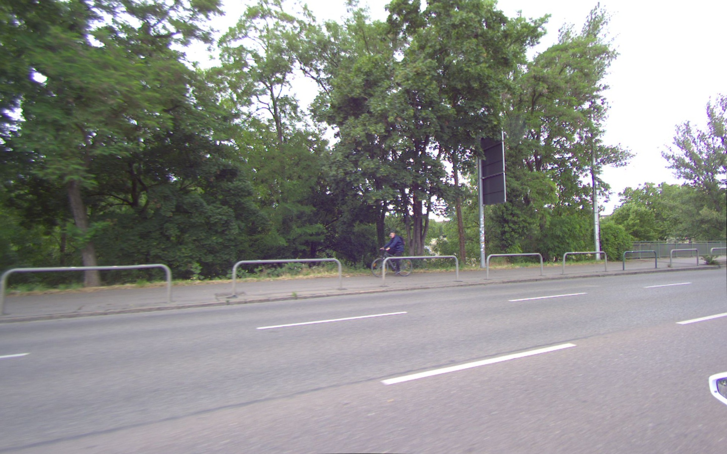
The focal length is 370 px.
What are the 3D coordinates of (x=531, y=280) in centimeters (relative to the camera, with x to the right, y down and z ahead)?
(566, 169, 1280)

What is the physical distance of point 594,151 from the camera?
23.3m

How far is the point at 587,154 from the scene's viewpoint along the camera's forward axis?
24.0m

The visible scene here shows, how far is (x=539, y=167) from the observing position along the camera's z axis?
25.1 metres

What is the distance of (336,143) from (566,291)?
9.54 metres

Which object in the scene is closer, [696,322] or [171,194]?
[696,322]

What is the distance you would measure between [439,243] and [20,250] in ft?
88.6

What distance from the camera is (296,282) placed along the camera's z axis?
11572mm

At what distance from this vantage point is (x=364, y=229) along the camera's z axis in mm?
34861

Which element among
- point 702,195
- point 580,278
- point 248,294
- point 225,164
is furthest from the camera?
point 702,195

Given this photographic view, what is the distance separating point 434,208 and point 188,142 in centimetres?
1036

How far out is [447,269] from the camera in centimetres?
1570

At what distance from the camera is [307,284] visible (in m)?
11.2

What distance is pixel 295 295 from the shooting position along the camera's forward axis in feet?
32.6

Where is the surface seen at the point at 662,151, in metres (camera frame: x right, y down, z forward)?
(35.83, -9.10, 45.13)

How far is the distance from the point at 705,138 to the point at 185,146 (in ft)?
205

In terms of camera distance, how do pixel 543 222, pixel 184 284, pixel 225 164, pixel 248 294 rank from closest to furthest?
pixel 248 294, pixel 184 284, pixel 225 164, pixel 543 222

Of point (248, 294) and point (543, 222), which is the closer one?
point (248, 294)

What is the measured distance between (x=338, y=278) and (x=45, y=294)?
7.49 metres

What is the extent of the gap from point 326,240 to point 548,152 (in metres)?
20.3

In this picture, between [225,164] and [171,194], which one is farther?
[225,164]

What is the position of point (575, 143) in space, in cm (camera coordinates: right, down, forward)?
(1247, -491, 2221)

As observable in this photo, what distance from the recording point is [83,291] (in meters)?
9.97
